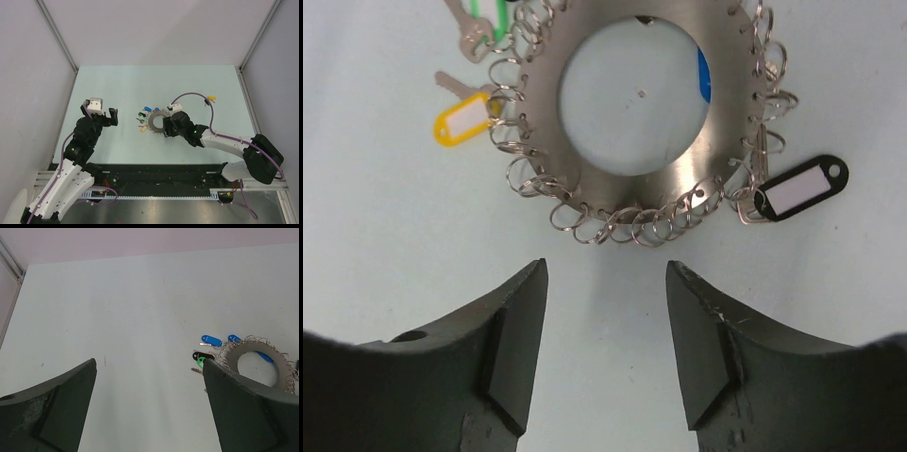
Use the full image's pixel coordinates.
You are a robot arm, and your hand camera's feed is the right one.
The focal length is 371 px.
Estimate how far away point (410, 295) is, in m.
0.251
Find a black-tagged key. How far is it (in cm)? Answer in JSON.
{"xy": [798, 192], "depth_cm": 19.5}
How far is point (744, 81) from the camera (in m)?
0.193
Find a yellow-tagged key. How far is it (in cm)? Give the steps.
Pixel: (464, 120)
Opposite edges: (455, 104), (472, 137)
Span in pixels = √((472 - 455)² + (137 - 104)²) = 37 px
Real span ≈ 2.4 cm
Depth = focal length × real span / span in pixels = 371 × 2.4 / 37 = 24.1 cm
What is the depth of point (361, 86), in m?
0.255
